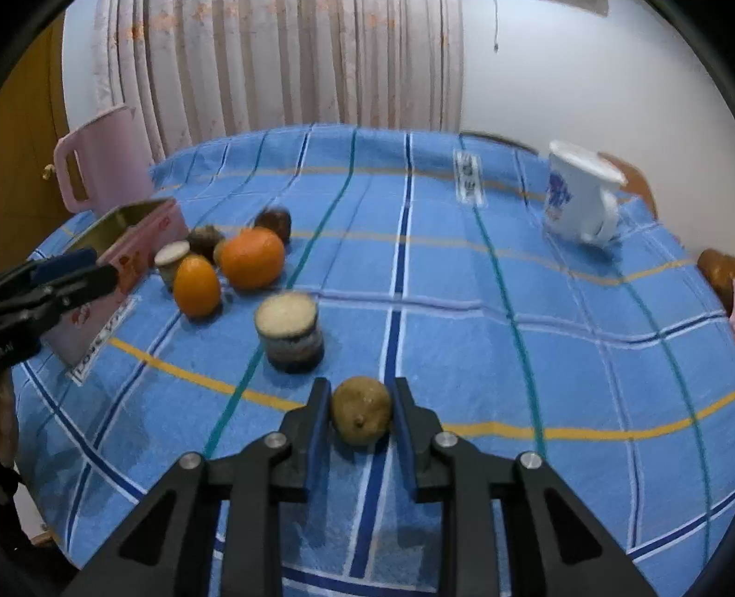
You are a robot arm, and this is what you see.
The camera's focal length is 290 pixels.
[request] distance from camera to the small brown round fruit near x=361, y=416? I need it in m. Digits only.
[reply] 0.101
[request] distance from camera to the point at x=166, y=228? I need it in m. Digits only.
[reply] 0.229
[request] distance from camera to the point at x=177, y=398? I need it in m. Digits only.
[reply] 0.124
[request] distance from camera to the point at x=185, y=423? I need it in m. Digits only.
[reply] 0.113
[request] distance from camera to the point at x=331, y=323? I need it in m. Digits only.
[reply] 0.168
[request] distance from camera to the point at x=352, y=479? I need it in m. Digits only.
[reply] 0.101
